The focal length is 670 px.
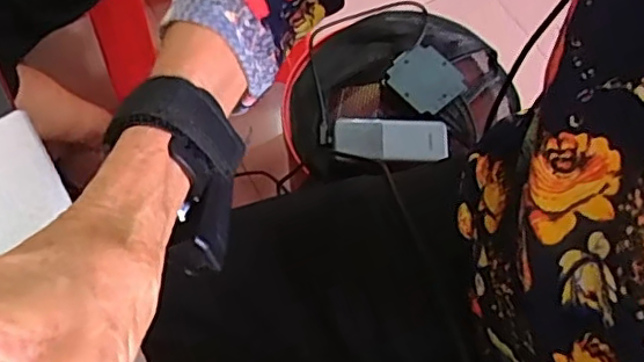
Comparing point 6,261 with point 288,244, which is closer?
point 6,261

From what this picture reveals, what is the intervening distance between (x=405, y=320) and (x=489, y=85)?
16.49 inches

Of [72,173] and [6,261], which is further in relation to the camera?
[72,173]

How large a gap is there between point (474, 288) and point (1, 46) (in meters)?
0.528

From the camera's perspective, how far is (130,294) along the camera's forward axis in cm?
22.9

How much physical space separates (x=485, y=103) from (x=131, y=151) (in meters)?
0.616

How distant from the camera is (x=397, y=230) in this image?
50.1 centimetres

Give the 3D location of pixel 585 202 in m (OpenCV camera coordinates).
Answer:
(0.127, 0.010, 0.321)

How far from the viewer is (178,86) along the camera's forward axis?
270mm

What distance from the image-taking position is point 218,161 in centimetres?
27.8

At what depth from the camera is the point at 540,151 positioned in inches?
12.06

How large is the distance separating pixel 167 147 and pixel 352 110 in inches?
21.96

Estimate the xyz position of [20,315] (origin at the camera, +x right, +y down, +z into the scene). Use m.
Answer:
(-0.096, 0.043, 0.213)

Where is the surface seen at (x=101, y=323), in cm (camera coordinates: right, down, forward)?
(-7.2, 4.6, 21.7)

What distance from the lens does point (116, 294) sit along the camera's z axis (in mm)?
223

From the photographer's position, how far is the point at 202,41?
0.288 metres

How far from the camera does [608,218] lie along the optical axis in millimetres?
317

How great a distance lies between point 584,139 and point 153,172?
0.189 meters

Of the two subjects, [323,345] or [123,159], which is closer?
[123,159]

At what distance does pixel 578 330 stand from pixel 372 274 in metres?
0.172

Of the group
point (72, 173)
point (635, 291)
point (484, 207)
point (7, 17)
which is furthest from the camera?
point (72, 173)

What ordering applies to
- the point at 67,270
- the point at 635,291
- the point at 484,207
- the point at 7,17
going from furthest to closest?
the point at 7,17 → the point at 484,207 → the point at 635,291 → the point at 67,270

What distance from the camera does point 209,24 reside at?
0.291 m
